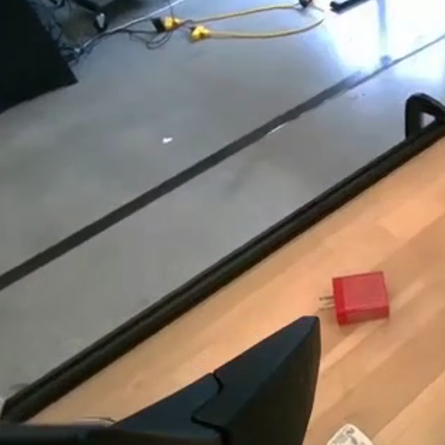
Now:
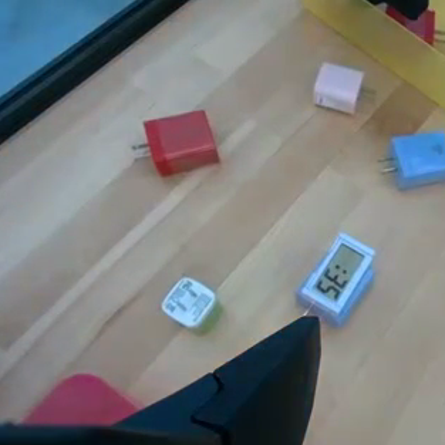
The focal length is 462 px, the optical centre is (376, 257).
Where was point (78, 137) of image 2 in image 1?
[280, 285]
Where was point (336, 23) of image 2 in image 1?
out of view
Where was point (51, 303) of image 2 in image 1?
hidden
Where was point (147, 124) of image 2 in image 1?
[334, 280]
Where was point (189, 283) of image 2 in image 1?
[352, 430]
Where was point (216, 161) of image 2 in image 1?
[386, 316]
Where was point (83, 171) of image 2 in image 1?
[278, 313]
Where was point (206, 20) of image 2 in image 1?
[391, 197]
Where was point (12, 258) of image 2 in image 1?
hidden
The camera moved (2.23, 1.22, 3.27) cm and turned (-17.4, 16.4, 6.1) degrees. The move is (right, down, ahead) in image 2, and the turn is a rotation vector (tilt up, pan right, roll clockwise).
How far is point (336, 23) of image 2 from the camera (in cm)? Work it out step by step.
Match in image 1: out of view, so can't triangulate
Depth by eye ≈ 50.0 cm
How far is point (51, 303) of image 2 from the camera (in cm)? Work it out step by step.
Match in image 1: hidden, so can't triangulate
Depth by eye ≈ 37.1 cm
